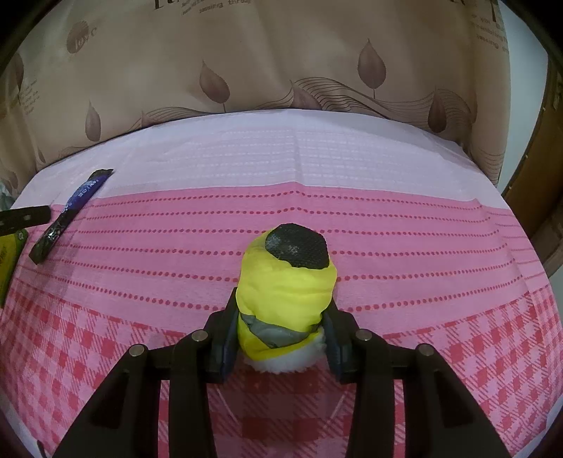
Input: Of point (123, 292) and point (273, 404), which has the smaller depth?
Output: point (273, 404)
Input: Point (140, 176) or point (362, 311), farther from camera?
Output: point (140, 176)
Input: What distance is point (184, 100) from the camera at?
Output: 10.7 inches
